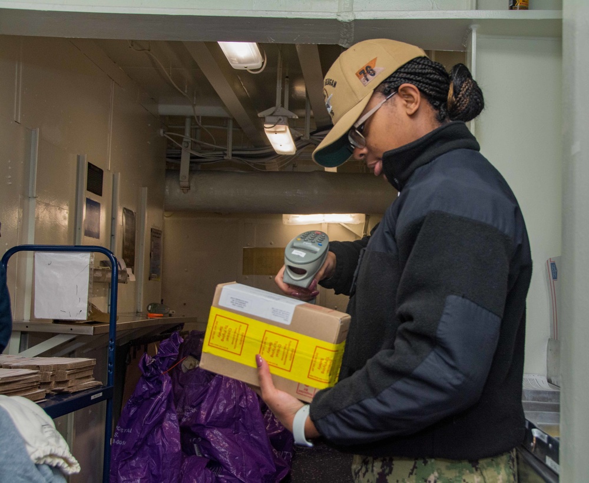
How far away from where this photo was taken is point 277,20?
152cm

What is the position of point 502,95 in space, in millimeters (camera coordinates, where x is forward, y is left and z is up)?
(1513, -600, 423)

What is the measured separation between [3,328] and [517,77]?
187cm

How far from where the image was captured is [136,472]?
264 cm

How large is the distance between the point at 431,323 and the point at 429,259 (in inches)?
3.6

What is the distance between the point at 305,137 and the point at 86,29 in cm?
266

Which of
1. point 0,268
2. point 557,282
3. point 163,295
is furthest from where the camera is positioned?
point 163,295

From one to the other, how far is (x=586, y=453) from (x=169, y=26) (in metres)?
1.50

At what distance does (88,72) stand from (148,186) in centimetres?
120

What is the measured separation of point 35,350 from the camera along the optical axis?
2.41m

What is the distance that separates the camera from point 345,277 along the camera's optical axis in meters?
1.26

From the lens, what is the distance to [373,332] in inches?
36.4

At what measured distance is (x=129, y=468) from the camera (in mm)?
2662

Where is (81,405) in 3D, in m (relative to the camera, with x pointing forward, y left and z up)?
(2.02, 0.82, -0.63)

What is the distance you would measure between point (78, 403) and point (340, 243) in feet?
4.34

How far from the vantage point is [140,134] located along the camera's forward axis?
13.4ft

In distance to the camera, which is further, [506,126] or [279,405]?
[506,126]

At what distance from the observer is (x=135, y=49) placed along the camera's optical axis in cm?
332

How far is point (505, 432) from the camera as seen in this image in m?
0.87

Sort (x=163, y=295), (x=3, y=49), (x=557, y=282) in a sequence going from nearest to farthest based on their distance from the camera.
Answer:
1. (x=557, y=282)
2. (x=3, y=49)
3. (x=163, y=295)

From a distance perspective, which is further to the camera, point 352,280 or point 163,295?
point 163,295

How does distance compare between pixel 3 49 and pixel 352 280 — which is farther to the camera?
pixel 3 49

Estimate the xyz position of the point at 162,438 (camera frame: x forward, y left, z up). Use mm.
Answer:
(2713, 683, -1020)
